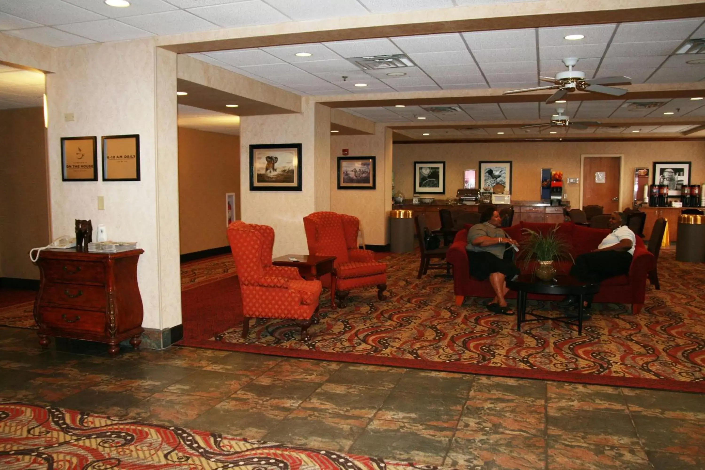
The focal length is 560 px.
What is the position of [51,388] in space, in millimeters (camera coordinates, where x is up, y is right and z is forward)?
(-1185, -2325, 4316)

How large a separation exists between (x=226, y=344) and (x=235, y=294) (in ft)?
8.54

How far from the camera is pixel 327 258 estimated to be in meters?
6.72

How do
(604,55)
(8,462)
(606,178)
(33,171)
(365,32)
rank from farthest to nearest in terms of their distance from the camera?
(606,178), (33,171), (604,55), (365,32), (8,462)

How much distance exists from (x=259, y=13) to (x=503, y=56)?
9.30 feet

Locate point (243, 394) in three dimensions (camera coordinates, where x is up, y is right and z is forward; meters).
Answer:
(-1.20, -0.82, 4.20)

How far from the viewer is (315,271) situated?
6.39 meters

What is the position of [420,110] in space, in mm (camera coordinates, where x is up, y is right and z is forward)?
(2322, 1265, 10398)

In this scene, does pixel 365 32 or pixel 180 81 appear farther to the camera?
pixel 180 81

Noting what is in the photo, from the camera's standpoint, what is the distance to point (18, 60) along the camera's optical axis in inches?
206

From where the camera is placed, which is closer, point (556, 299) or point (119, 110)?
point (119, 110)

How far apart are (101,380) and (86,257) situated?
115 centimetres

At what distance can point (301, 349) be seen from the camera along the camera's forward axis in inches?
210

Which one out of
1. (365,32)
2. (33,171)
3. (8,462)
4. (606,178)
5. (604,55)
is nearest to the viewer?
(8,462)

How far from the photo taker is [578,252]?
797cm

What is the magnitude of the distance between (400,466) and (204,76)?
197 inches

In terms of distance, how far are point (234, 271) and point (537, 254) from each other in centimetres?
590

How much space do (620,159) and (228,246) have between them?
10.9m

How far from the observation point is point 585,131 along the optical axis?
14.2 meters

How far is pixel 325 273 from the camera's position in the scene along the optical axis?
22.5 ft

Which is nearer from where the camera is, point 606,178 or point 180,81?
point 180,81

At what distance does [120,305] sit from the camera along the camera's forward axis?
505 centimetres

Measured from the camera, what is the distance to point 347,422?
3.71 m
